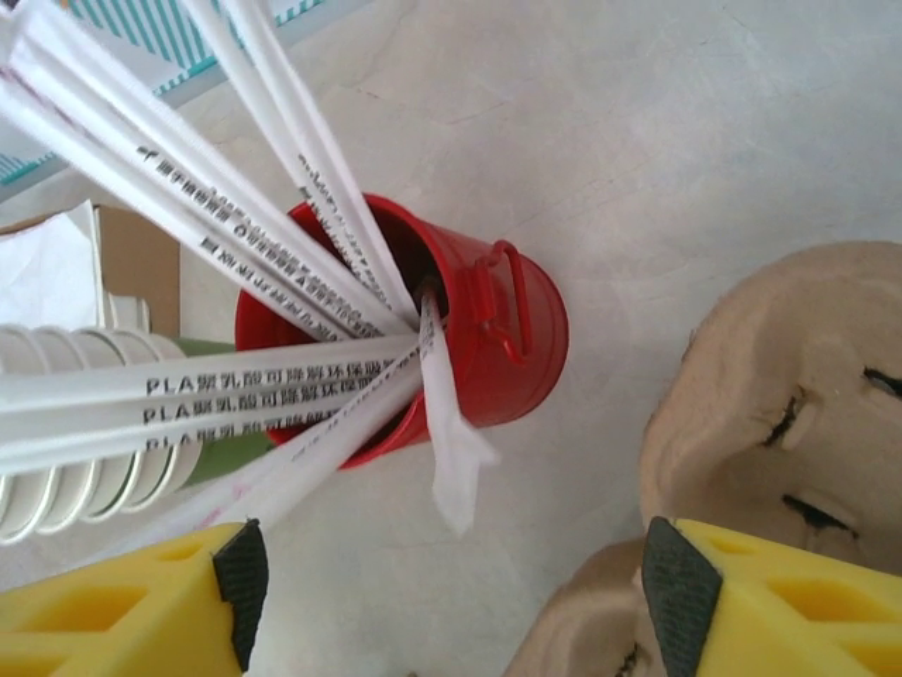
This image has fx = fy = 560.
Operator: Left or right: which way does the stirrer located at 213,385 travel to reach the red cup located at 515,340 in this shot?
A. left
B. right
Robot: B.
Operator: Please say whether the carrier located at 782,382 appears left or right of the stirrer located at 213,385 in the photo.
A. left
B. right
Robot: B.
